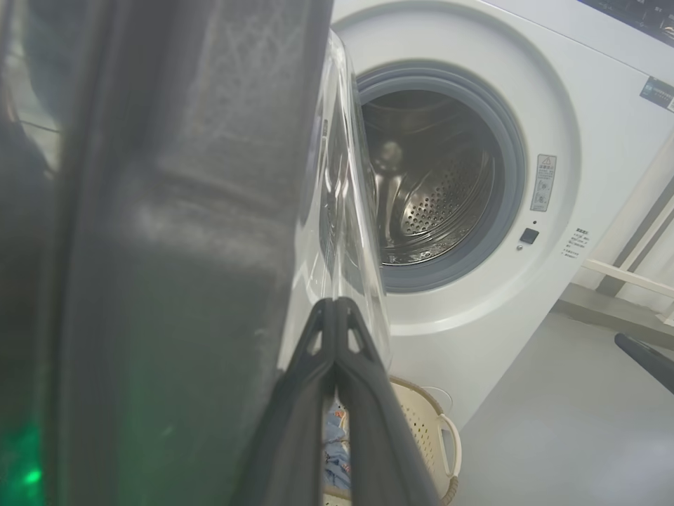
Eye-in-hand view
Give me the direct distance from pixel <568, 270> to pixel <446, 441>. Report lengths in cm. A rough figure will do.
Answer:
33
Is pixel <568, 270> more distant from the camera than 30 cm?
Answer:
yes
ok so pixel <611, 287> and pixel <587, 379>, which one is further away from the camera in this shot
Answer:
pixel <611, 287>
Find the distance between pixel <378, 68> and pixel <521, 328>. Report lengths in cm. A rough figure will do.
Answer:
46
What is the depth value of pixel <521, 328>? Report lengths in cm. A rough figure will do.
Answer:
57
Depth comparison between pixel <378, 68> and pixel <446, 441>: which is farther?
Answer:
pixel <446, 441>
